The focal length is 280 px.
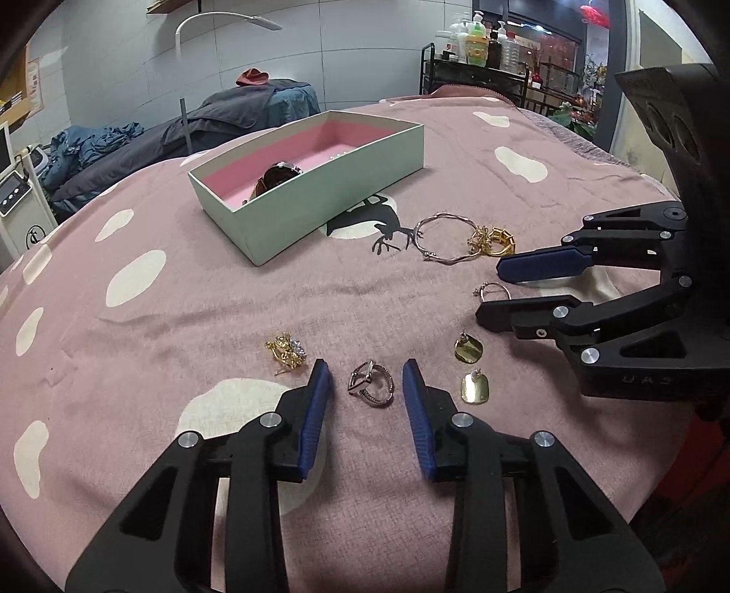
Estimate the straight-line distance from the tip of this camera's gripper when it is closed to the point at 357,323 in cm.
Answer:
2.5

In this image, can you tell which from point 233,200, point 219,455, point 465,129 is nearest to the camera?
point 219,455

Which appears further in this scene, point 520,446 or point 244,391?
point 244,391

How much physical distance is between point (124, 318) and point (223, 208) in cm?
11.0

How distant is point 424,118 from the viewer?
36.3 centimetres

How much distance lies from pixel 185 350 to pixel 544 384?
0.608 feet

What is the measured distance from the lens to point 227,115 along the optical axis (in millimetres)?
661

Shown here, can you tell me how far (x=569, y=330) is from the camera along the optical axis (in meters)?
0.086

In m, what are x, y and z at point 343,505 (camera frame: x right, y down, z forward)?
(-0.007, 0.074, 0.078)

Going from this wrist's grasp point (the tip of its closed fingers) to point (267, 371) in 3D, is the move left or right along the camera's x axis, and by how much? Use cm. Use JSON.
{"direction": "left", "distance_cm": 4.6}

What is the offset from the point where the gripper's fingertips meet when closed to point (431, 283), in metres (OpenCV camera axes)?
(0.039, -0.041, 0.028)

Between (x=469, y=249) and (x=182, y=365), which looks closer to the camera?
(x=182, y=365)

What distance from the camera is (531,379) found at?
11.0 cm

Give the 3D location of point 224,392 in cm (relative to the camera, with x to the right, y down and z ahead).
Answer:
(-6.5, 4.5, 11.3)

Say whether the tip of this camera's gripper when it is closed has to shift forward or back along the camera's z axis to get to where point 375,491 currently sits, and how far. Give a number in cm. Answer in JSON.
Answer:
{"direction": "back", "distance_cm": 4.9}

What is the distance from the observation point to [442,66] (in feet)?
2.200

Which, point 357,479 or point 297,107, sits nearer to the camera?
point 357,479

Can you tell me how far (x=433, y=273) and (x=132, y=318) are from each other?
0.207 metres

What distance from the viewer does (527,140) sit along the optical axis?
31.0 centimetres

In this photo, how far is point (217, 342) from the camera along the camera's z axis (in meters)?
0.136

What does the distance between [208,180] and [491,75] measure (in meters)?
0.950

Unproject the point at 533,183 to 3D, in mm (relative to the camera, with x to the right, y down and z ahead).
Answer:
(169, -111, 227)

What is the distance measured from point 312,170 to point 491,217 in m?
0.138

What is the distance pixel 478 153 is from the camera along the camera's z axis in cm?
27.7

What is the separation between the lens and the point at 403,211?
21.4 cm

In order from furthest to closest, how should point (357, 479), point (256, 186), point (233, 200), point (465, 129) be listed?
point (465, 129)
point (233, 200)
point (256, 186)
point (357, 479)

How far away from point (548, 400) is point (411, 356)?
69 mm
